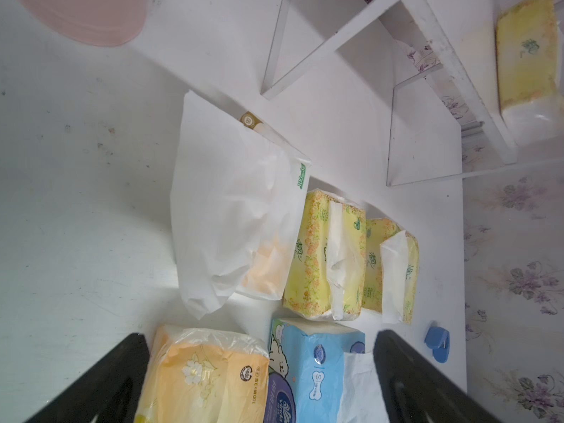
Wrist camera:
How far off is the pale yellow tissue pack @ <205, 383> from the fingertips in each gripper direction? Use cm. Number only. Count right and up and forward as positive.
[-4.3, -9.8, 3.9]
